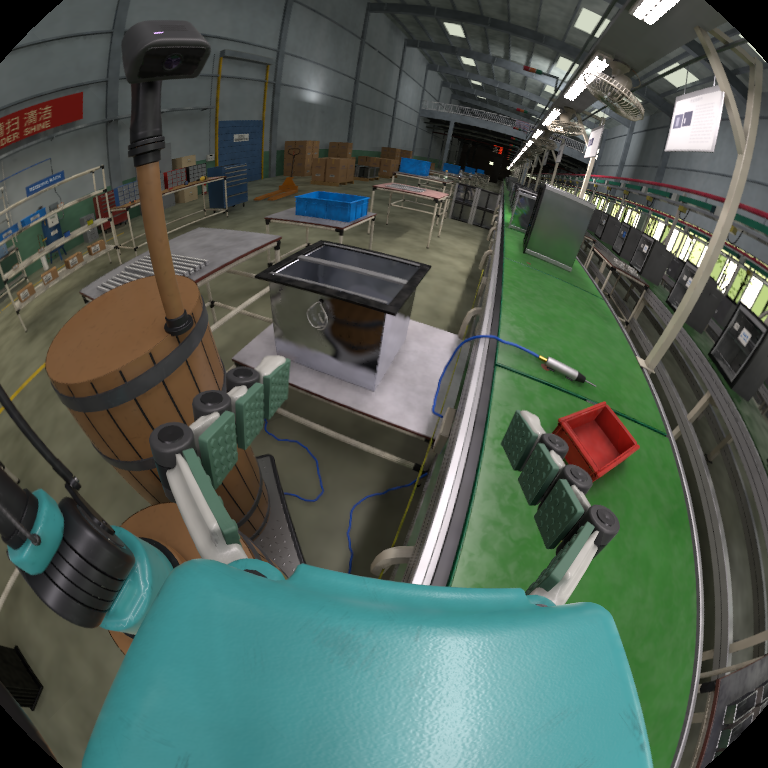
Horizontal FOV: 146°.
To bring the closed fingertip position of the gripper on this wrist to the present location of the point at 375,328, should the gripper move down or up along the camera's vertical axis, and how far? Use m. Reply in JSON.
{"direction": "up", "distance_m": 0.198}

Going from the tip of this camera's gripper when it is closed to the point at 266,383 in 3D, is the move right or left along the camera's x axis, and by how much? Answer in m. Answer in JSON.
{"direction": "left", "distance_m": 0.059}

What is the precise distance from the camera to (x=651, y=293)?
245.0 centimetres

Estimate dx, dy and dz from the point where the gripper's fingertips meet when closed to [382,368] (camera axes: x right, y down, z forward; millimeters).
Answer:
(-15, -72, 1057)

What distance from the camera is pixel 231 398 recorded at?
101mm

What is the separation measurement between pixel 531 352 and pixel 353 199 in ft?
7.694

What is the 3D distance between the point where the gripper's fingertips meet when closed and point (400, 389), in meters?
1.098

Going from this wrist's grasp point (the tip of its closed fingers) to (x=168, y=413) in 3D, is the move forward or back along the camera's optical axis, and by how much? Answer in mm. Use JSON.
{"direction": "forward", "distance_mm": 277}

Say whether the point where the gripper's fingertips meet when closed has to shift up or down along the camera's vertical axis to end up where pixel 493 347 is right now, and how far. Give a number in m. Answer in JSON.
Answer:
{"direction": "up", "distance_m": 0.136}

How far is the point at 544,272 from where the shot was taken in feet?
5.528

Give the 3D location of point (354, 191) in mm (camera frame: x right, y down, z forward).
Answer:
(-796, -5191, 6968)

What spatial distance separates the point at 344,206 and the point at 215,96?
884.9 cm

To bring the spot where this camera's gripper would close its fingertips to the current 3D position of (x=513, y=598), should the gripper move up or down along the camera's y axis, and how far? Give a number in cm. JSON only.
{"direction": "down", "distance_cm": 3.0}

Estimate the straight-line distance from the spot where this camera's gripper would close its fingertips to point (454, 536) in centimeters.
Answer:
48.1

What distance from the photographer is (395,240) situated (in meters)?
3.913

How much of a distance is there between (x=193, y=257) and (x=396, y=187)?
333.1 centimetres

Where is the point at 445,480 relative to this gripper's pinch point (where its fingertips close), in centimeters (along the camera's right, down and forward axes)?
(11.8, 18.9, 44.3)

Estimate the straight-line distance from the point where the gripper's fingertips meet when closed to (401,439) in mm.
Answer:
1434

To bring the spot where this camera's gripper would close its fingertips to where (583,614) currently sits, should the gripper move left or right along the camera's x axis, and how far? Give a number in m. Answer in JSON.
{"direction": "right", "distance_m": 0.027}

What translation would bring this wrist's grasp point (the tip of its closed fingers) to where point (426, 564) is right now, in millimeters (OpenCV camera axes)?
(66, 307, 312)
